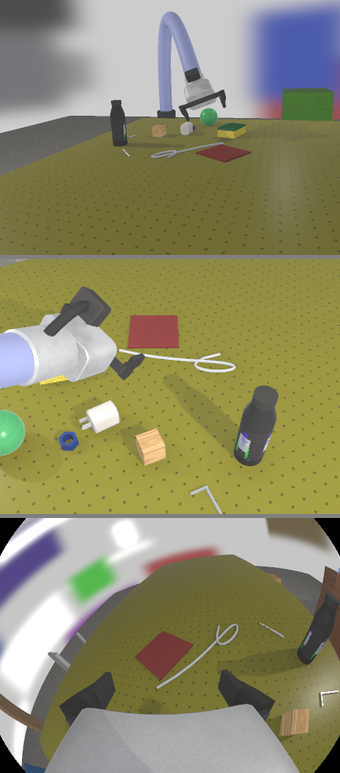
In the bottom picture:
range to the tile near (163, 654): 9.9 inches
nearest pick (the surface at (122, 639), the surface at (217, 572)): The surface at (122, 639)
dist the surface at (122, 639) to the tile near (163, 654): 6.9 inches
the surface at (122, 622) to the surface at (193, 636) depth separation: 6.9 inches
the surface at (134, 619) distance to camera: 16.4 inches
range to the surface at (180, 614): 13.5 inches
